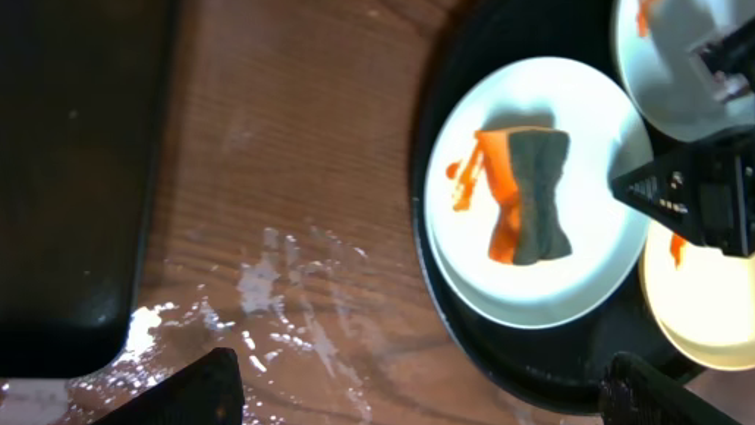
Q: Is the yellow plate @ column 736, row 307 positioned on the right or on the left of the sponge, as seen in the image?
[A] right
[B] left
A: A
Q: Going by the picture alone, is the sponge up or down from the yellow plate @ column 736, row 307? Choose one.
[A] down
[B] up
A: B
